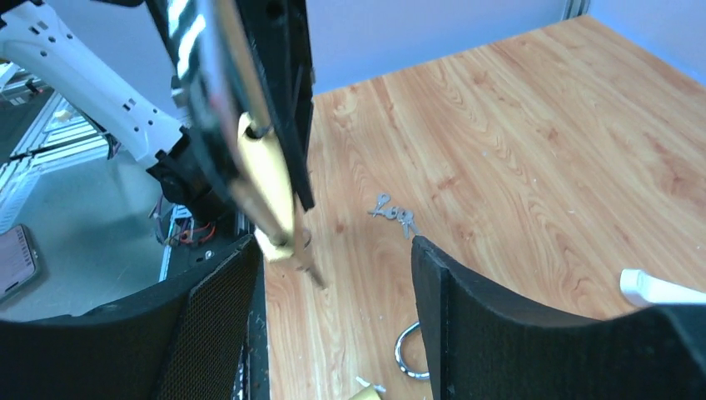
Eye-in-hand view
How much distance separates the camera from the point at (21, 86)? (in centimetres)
about 104.4 centimetres
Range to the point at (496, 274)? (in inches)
about 16.6 inches
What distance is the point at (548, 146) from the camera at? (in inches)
about 20.7 inches
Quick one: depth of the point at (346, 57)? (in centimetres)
about 73.3 centimetres
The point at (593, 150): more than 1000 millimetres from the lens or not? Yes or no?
no
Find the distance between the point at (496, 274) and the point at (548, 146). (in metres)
about 0.231 metres
